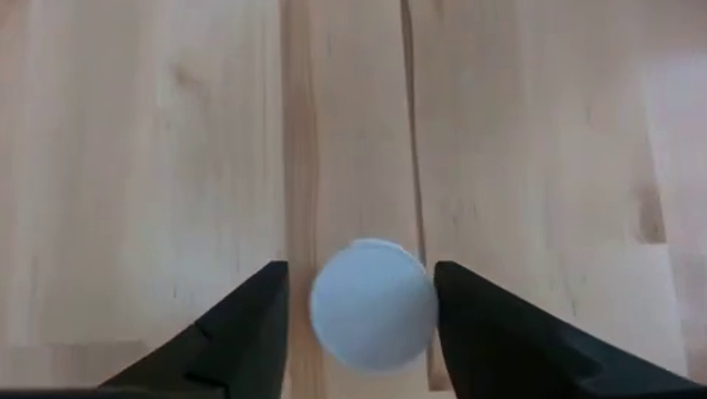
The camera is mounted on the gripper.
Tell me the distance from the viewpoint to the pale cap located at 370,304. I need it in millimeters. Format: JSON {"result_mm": 102}
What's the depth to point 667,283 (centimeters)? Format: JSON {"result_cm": 17.3}
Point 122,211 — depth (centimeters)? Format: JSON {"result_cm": 15.7}
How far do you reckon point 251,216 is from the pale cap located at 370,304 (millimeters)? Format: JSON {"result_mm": 72}
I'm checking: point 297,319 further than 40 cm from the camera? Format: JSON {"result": false}
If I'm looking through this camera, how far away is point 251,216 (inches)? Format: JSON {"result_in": 6.4}
